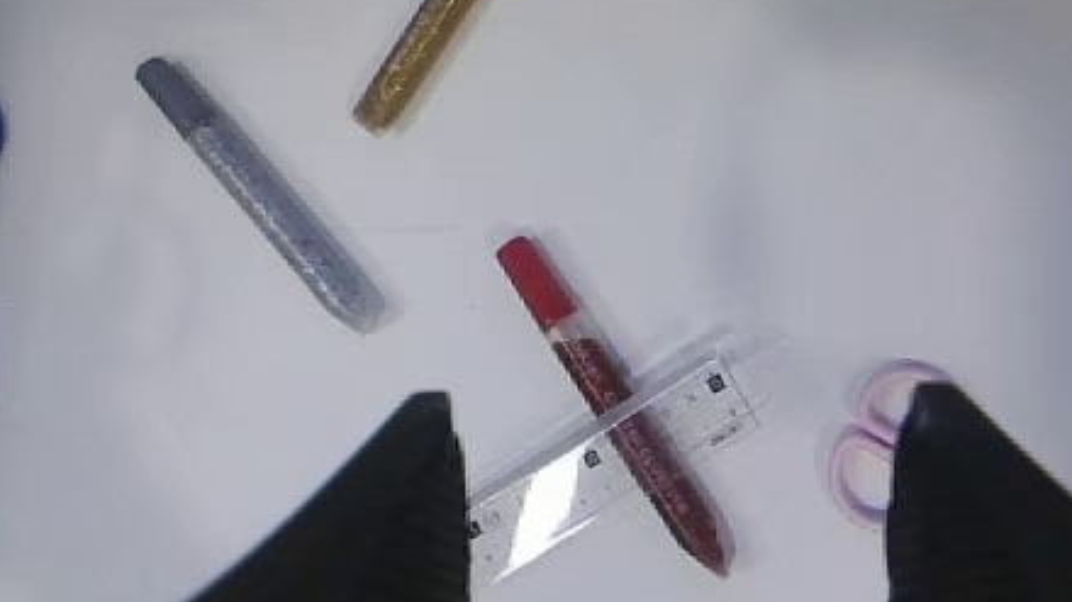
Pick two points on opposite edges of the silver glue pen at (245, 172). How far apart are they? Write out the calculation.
Real size: about 13.1 cm
Edge pixels: (149, 58), (373, 324)
Size in the image = sqrt((373 - 149)^2 + (324 - 58)^2) = 348 px
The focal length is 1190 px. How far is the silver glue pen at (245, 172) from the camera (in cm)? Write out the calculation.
Distance = focal length * real size / size in the image = 1190 * 13.1 / 348 = 44.8 cm
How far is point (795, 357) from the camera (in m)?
0.392
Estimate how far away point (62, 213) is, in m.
0.457
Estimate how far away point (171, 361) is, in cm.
44.2
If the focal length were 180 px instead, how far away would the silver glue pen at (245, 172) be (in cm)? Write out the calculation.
Distance = focal length * real size / size in the image = 180 * 13.1 / 348 = 6.8 cm
